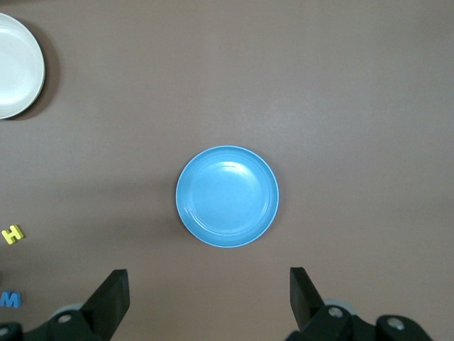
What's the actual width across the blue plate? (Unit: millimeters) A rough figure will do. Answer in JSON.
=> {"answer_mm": 199}
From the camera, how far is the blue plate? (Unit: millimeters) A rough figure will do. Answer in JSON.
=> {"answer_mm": 542}
